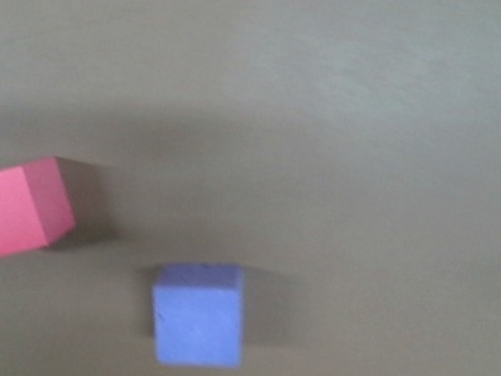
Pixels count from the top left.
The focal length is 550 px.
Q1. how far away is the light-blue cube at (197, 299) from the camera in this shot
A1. That's 38 centimeters.

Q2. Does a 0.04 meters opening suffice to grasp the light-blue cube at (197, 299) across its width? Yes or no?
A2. no

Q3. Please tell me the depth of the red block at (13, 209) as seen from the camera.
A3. Roughly 37 centimeters from the viewpoint.

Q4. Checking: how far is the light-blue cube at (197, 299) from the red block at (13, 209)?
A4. roughly 14 centimeters

